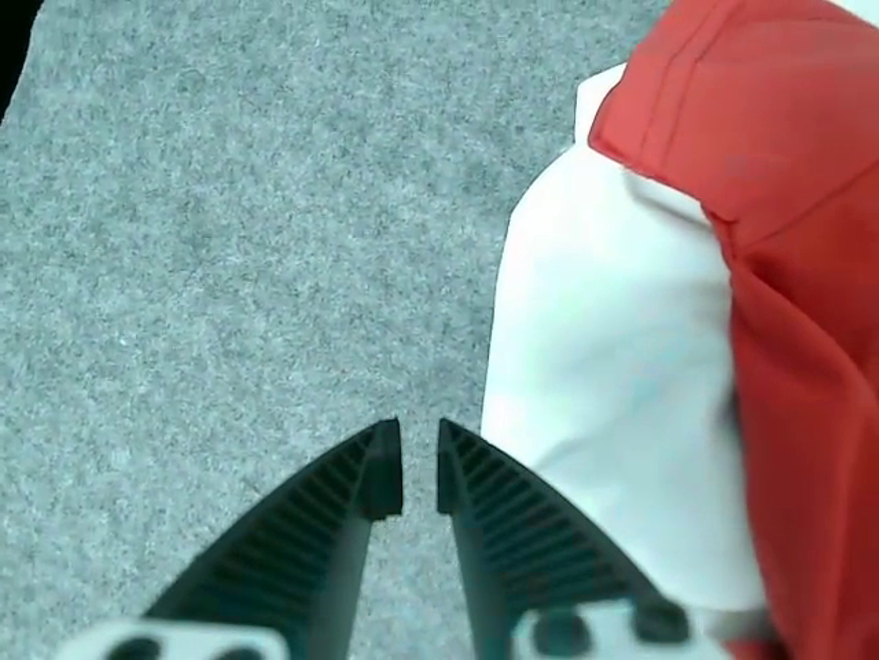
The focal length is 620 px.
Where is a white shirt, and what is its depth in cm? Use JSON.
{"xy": [618, 414], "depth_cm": 15.8}
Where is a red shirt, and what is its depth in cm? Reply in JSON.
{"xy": [769, 165], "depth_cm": 14.3}
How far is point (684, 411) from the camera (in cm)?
15.2
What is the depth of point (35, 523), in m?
0.25
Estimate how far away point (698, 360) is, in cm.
15.4
